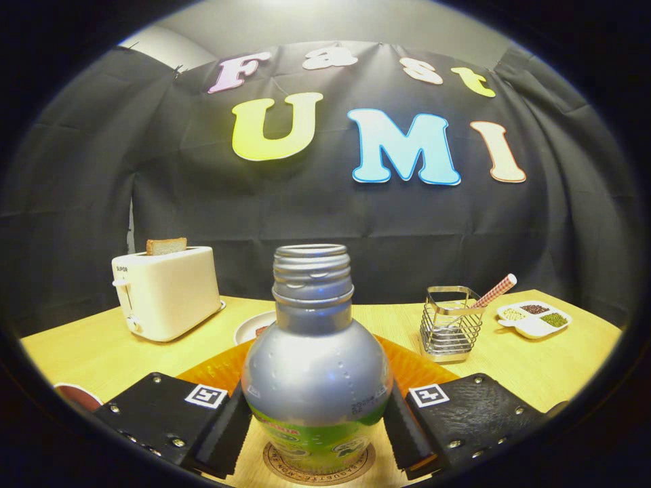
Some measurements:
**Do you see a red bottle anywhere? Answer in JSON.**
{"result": false}

**Where in the image do you see the uncapped bottle, and how far from the camera (in m)? Answer in JSON.**
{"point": [315, 367], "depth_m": 0.064}

**Do you see a white plate anywhere? Answer in JSON.**
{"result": true}

**Which of the point at <323, 310> and the point at <146, 331> is at the greater distance from the camera? Answer in JSON.**
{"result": "point at <146, 331>"}

**what is distance of the point at <425, 171> to the camera
Report lengths in m. Answer in JSON.**
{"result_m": 0.552}

**What is the depth value of the toaster? Report lengths in m. Answer in JSON.**
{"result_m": 0.265}

